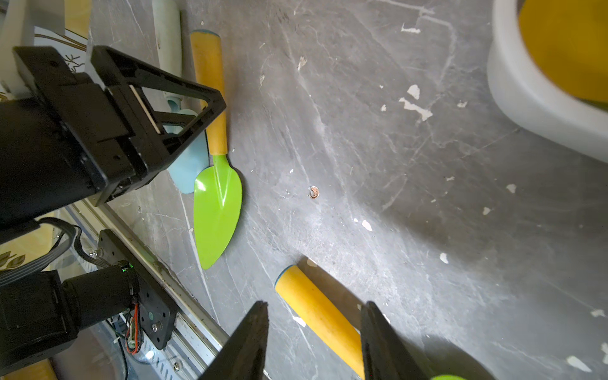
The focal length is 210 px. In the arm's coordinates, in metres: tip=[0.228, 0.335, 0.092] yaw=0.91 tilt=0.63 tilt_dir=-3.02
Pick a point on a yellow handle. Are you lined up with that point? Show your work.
Yellow handle: pixel (309, 302)
Where the gripper would land if lowered straight down: (359, 256)
Gap right in the image ≈ -0.032 m
Gap up in the image ≈ -0.032 m
Image right, in the arm's axes = (cos(yaw), sin(yaw)) = (cos(0.91), sin(0.91)) = (0.614, 0.790)
Image up, in the arm's axes = (-sin(yaw), cos(yaw)) = (-0.790, 0.614)
Move = gap right × image right + gap up × image up = -0.032 × (0.614, 0.790) + (-0.032) × (-0.790, 0.614) = (0.006, -0.045) m
New position = tip + move = (0.228, 0.335) + (0.006, -0.045) = (0.234, 0.290) m
Distance to move = √(0.006² + (-0.045)²) = 0.045 m
Lined up (within 0.02 m)? 0.045 ≥ 0.02, so no
